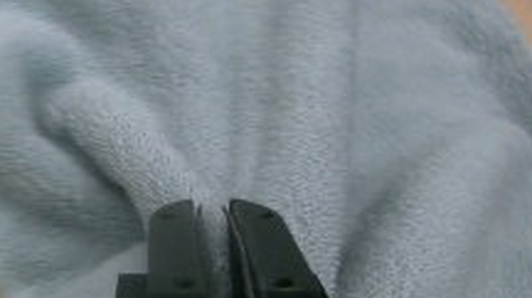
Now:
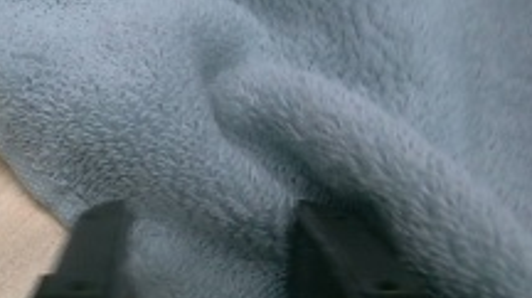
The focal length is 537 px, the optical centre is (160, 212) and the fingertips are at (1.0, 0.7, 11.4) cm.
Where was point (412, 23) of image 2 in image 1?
[195, 36]
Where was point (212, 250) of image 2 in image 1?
[31, 220]
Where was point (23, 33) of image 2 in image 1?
out of view
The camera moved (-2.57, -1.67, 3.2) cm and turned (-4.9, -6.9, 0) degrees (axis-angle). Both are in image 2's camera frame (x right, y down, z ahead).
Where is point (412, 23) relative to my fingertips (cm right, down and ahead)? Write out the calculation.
In image 1: (195, 36)
Lens distortion: small
With the camera's turn undone = (195, 36) rotated by (4.9, 6.9, 0) degrees = (263, -20)
Shift in x = 263 - 412 = -149 px
Pixels from centre = 263 - 160 = 103 px
Depth = (focal length * move right - pixels from centre * move ahead) / shift = (537 * (-2.57) - 103 * 3.2) / (-149) = (-1380.09 - 329.6) / (-149) = -1709.69 / (-149) = 11.5 cm
Right of the camera = (x - centre x) * depth / focal length = (412 - 160) * 11.5 / 537 = 5.4 cm
Down from the camera = (y - centre y) * depth / focal length = (23 - 212) * 11.5 / 537 = -4.0 cm
Offset = (right, down, depth) - fingertips = (5.4, -4.0, 11.5) - (1.0, 0.7, 11.4) = (4.4, -4.7, 0.1) cm
Would closing now pinch that exact spot? no
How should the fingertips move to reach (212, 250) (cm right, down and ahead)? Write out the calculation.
In image 1: (31, 220)
Lens distortion: small
With the camera's turn undone = (31, 220) rotated by (4.9, 6.9, 0) degrees = (98, 174)
Shift in x = 98 - 212 = -114 px
Pixels from centre = 98 - 160 = -62 px
Depth = (focal length * move right - pixels from centre * move ahead) / shift = (537 * (-2.57) - (-62) * 3.2) / (-114) = (-1380.09 - (-198.4)) / (-114) = -1181.69 / (-114) = 10.4 cm
Right of the camera = (x - centre x) * depth / focal length = (212 - 160) * 10.4 / 537 = 1.0 cm
Down from the camera = (y - centre y) * depth / focal length = (250 - 212) * 10.4 / 537 = 0.7 cm
Offset = (right, down, depth) - fingertips = (1.0, 0.7, 10.4) - (1.0, 0.7, 11.4) = (0.0, 0.0, -1.0) cm
Would closing now pinch that exact spot? yes
